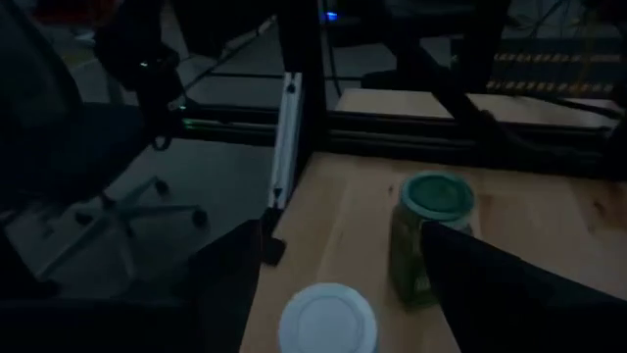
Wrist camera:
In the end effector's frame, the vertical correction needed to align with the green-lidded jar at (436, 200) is 25 millimetres down.
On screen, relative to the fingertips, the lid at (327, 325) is lower.
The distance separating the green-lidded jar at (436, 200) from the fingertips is 104 millimetres.
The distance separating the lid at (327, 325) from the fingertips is 56 millimetres.
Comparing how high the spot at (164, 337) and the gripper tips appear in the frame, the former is lower.
